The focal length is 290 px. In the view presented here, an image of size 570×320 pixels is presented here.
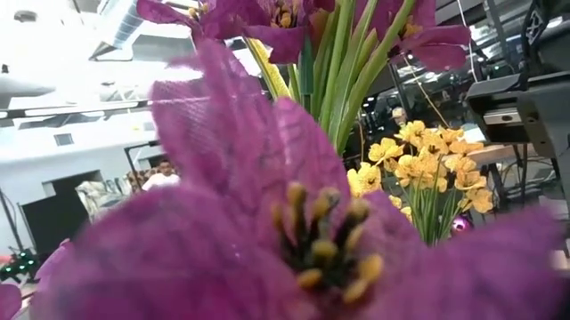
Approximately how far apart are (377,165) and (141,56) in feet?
12.308

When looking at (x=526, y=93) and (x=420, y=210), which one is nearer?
(x=526, y=93)

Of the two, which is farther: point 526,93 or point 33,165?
point 33,165

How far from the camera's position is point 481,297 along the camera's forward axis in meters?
0.036

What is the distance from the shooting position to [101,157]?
3611 mm

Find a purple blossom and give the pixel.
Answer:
(268, 223)

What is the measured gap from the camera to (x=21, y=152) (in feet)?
10.498

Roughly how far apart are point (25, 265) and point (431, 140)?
9.784 ft

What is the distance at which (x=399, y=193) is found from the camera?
0.314 meters

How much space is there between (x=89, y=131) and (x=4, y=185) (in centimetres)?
99.4

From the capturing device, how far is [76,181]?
136.02 inches

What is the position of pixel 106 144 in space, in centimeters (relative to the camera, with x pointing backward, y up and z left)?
(-365.6, 23.3, 231.7)

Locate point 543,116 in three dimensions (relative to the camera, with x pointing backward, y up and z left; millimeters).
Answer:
(-172, 28, -154)

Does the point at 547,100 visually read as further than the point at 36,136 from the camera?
No

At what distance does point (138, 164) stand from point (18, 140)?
1239 mm

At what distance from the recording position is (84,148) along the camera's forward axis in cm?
353.1

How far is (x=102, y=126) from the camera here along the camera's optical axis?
12.041 ft

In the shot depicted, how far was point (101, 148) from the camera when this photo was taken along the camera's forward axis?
3.622m
